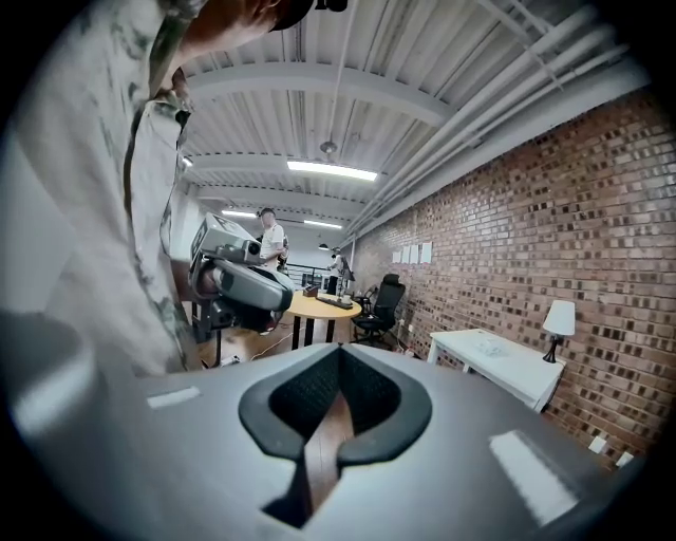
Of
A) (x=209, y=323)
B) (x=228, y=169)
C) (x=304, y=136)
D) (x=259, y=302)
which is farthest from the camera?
(x=228, y=169)

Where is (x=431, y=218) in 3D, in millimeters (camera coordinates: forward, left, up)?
(1969, -1263, 674)

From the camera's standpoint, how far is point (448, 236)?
64.31 inches

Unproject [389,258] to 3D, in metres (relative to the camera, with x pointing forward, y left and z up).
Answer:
(3.164, -1.010, 0.180)

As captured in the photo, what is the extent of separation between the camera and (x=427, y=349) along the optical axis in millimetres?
1688

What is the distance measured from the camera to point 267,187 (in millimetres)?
3781

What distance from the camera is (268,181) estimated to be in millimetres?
3417

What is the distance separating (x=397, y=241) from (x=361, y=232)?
2404 millimetres

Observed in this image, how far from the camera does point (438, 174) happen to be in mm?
1794

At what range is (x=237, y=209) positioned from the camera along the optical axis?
4606 mm

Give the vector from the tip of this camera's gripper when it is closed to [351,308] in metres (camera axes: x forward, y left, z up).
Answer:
(1.419, -0.120, -0.346)

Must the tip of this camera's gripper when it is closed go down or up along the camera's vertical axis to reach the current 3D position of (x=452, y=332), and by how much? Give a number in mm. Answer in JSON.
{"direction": "down", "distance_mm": 449}

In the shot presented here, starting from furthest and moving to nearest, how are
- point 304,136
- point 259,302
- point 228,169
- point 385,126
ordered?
point 228,169
point 304,136
point 385,126
point 259,302

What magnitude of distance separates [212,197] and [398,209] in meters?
4.971

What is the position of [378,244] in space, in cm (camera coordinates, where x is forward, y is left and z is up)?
(388.0, -97.0, 56.2)

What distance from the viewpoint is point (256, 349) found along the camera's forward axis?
1.674 m

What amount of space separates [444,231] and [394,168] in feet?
4.910

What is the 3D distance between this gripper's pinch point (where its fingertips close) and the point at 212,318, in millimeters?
139

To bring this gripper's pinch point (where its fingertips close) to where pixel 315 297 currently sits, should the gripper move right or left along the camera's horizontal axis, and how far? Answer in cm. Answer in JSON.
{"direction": "left", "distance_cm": 26.8}

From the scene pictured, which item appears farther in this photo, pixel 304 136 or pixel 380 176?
pixel 380 176

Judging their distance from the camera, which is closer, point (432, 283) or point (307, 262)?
point (432, 283)

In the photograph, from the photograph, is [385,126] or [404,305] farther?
[404,305]

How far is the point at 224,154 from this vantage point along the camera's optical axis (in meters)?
2.259

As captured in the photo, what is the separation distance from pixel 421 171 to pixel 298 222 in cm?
403.3

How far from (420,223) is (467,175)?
0.957 meters

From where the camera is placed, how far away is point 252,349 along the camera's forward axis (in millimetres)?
1666

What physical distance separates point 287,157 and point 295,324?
270.6cm
